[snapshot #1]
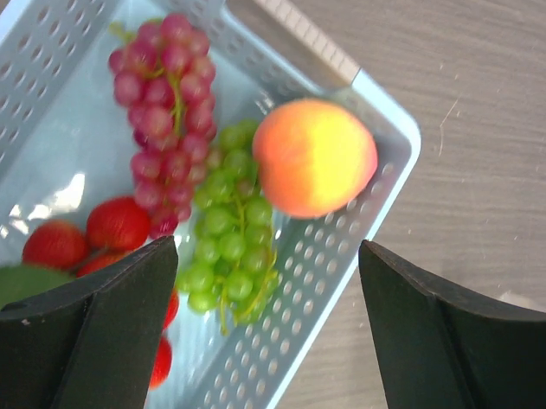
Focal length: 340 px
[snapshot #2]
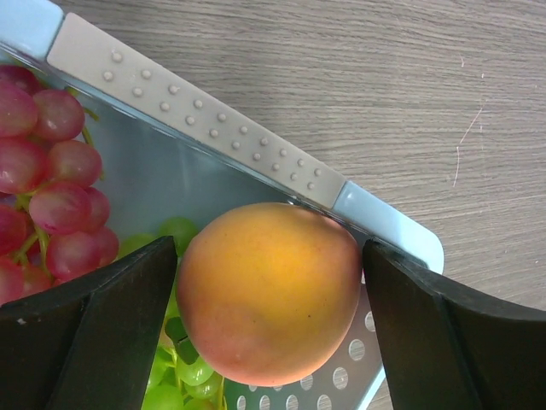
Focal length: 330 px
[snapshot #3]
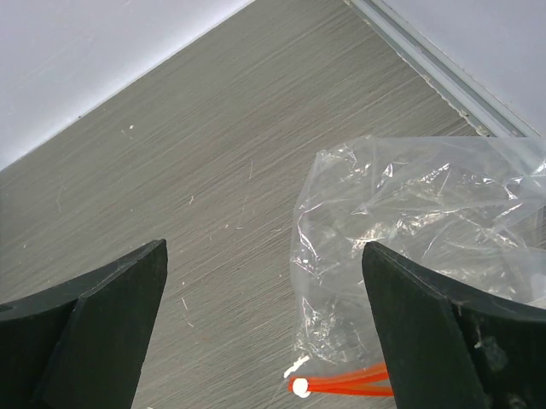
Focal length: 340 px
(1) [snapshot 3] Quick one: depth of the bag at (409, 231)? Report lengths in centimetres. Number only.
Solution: 33.5
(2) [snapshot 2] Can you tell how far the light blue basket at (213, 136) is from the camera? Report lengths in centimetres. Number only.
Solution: 8.3
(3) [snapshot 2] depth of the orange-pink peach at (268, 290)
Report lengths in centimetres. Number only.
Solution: 10.7
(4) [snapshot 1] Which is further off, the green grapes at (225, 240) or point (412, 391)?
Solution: green grapes at (225, 240)
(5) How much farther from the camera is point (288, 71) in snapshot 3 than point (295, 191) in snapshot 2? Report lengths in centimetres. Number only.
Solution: 38.1
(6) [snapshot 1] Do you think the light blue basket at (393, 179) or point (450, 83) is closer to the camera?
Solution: light blue basket at (393, 179)
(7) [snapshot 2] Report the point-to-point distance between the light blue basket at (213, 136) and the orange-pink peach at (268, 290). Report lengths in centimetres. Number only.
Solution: 5.2
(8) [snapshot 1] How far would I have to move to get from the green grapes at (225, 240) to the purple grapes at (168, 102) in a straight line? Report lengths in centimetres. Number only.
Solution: 9.2
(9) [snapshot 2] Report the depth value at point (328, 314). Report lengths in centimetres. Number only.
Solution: 11.3
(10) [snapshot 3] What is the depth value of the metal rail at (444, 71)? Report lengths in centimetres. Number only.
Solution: 38.9
